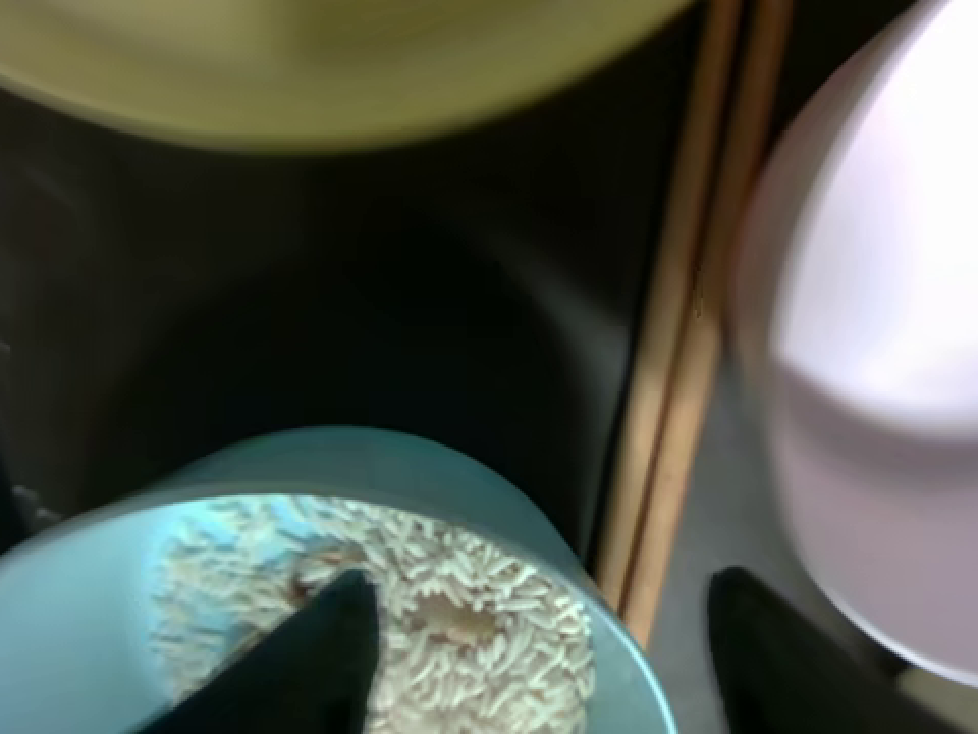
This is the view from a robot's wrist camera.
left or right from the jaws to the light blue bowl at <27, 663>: Left.
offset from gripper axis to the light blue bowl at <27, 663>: Left by 8.5 centimetres and down by 2.1 centimetres.
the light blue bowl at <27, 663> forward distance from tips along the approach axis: 0.6 centimetres.
